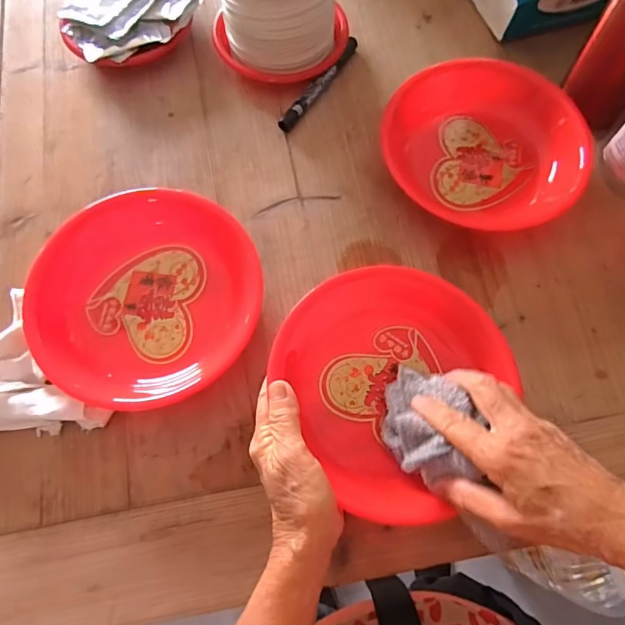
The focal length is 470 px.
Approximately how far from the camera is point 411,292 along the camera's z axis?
14.95 inches

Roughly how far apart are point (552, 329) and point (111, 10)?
54.4 cm

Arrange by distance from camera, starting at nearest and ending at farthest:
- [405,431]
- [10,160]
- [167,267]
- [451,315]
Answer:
[405,431]
[451,315]
[167,267]
[10,160]

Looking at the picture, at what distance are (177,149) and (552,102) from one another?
37.5cm

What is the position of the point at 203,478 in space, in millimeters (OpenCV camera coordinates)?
(-88, 133, 378)

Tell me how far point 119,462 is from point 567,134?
500 millimetres

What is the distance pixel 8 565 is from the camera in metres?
0.359

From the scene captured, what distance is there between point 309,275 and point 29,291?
9.29 inches

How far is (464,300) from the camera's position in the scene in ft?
1.233

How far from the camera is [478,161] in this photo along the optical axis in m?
0.467

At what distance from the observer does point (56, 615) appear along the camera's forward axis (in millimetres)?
346

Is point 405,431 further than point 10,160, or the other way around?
point 10,160

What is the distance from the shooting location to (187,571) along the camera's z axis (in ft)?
1.159

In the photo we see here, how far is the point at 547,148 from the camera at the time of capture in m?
0.457

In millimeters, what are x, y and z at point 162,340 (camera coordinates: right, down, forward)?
(-131, 25, 409)

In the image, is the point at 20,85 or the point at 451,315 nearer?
the point at 451,315

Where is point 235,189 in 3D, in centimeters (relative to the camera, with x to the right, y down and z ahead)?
(-7.7, -12.3, 46.7)

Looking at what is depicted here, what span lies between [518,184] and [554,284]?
103 millimetres

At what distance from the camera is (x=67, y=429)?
1.283ft

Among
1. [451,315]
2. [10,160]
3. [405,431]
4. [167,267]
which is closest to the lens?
[405,431]

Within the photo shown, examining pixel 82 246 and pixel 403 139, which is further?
pixel 403 139

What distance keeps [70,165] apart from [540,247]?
0.469 meters

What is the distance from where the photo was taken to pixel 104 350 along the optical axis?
1.295ft
